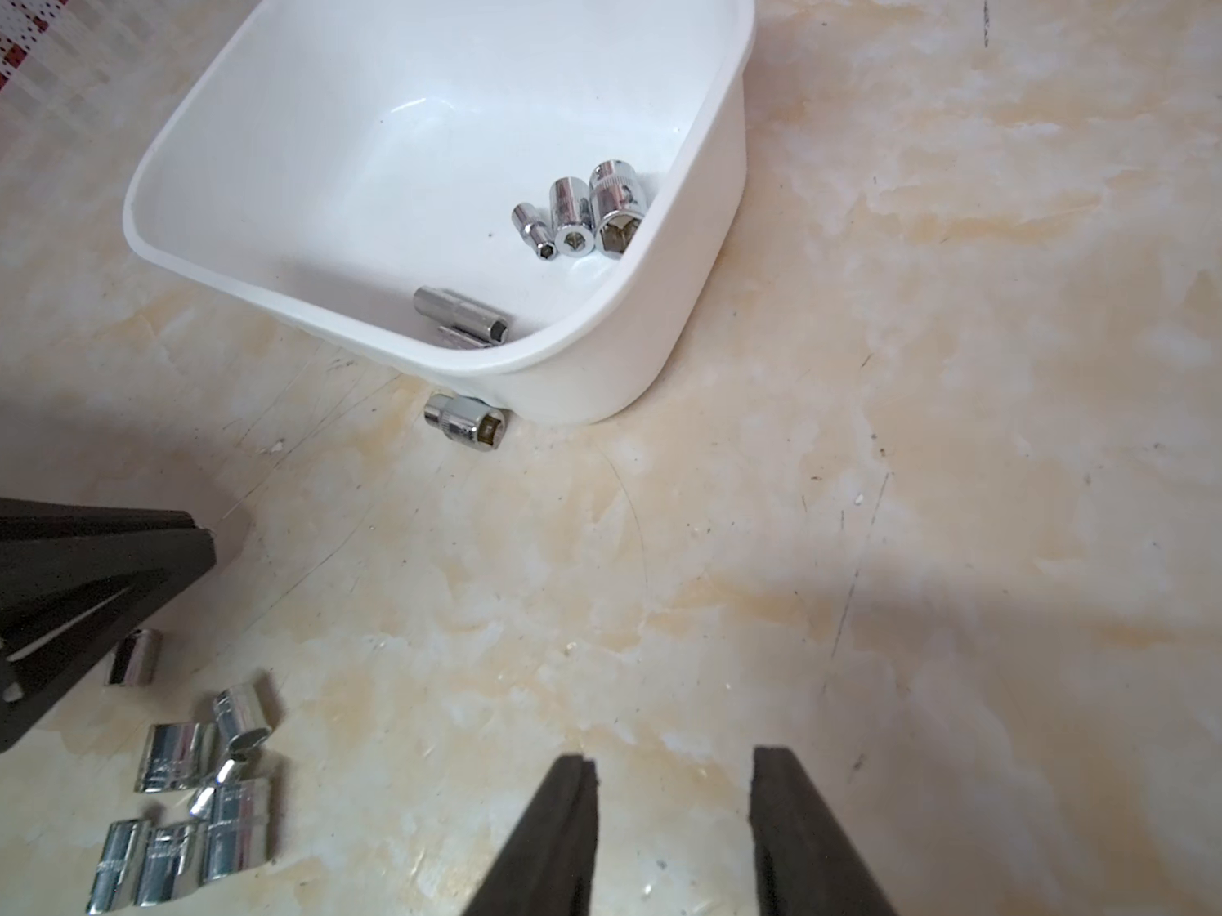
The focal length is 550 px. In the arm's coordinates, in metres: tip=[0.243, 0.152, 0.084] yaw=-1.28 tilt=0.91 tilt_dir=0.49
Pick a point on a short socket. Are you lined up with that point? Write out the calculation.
Short socket: at (571, 192)
Going straight down, the gripper lands at: (729, 776)
Offset right in the picture: about -0.055 m
Offset up in the picture: about 0.208 m
Picture right, in the arm's axes = (cos(yaw), sin(yaw)) = (cos(-1.28), sin(-1.28)) = (0.287, -0.958)
Picture up, in the arm's axes = (-sin(yaw), cos(yaw)) = (0.958, 0.287)
Move = offset right * picture right + offset up * picture up = -0.055 * (0.287, -0.958) + 0.208 * (0.958, 0.287) = (0.183, 0.112) m
New position = tip + move = (0.243, 0.152) + (0.183, 0.112) = (0.426, 0.264) m
Distance to move = sqrt(0.183^2 + 0.112^2) = 0.215 m
Lined up (within 0.02 m)? 0.215 >= 0.02, so no
